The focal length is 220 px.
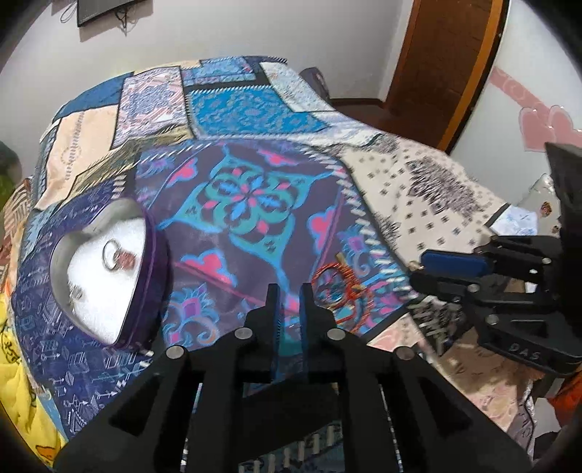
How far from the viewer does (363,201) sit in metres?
0.207

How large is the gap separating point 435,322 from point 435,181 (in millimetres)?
149

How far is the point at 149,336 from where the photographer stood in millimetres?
115

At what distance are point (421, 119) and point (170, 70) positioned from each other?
1845mm

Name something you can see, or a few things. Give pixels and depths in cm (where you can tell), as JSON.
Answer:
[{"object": "wooden door", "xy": [443, 54]}, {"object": "yellow cloth", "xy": [22, 381]}, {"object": "silver ring", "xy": [110, 254]}, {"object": "purple heart-shaped tin", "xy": [145, 276], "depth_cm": 11.0}]

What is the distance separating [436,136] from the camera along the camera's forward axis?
1408mm

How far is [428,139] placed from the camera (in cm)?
148.7

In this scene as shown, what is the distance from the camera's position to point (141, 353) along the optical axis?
0.107 m

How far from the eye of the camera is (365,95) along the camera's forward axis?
1.716 meters

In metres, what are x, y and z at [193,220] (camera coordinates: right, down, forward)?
(-0.073, -0.010, 0.155)

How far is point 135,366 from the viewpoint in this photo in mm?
100

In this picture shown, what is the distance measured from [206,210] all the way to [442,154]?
1.111 ft

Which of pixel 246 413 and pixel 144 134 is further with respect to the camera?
pixel 144 134

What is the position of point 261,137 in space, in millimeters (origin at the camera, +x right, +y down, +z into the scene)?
(-45, -143, 306)

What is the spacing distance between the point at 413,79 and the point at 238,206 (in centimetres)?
205.5

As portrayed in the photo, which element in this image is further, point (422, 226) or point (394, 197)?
point (394, 197)

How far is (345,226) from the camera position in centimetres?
18.9

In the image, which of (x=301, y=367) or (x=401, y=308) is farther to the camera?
(x=401, y=308)
